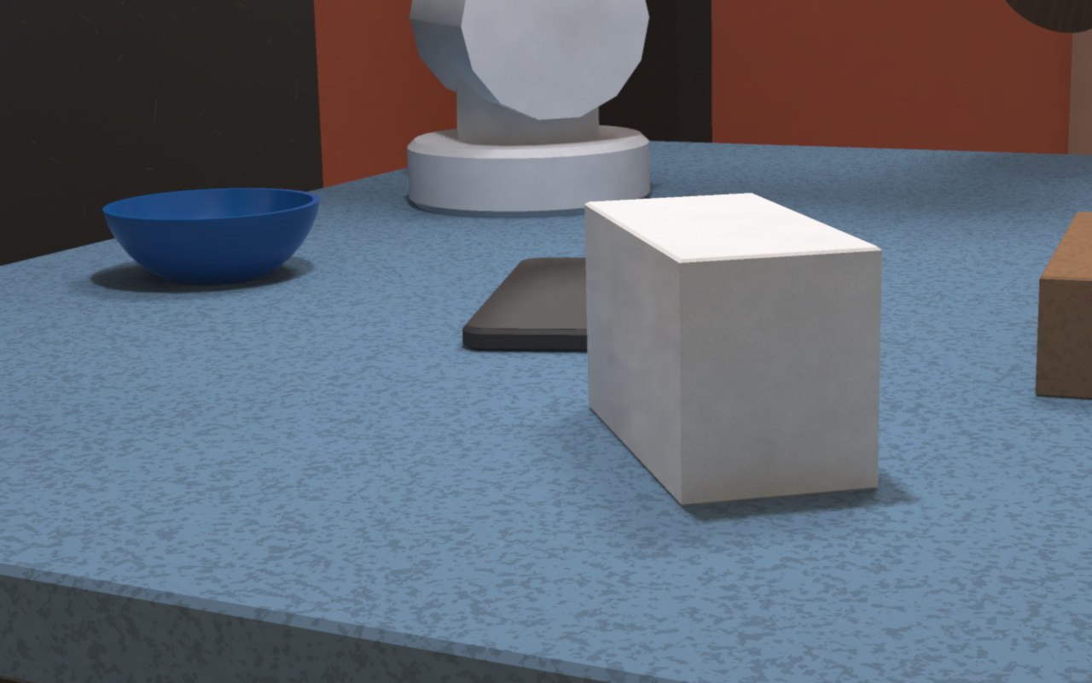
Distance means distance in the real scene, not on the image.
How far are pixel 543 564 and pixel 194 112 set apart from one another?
2.911 ft

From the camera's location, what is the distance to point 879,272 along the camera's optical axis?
0.460m

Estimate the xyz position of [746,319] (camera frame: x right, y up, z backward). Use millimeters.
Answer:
(50, 5, -456)

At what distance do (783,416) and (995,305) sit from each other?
260 mm

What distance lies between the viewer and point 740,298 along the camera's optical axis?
0.454 meters

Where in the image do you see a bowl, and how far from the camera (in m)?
(213, 238), 0.746 m

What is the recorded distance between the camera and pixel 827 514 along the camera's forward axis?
45.5 cm

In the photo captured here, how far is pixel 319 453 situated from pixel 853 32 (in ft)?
11.772

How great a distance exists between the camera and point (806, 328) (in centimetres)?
45.9

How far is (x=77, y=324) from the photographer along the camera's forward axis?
0.701 m

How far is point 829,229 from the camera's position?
0.488 metres

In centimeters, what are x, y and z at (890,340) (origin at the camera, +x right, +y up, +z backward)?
(12.1, 0.0, -64.2)

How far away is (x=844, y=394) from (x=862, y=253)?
0.036 metres

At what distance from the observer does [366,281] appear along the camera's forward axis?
0.774 m

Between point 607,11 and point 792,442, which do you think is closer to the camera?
point 792,442

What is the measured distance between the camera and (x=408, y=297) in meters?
0.738

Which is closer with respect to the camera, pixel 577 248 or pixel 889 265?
pixel 889 265

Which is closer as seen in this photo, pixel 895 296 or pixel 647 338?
pixel 647 338
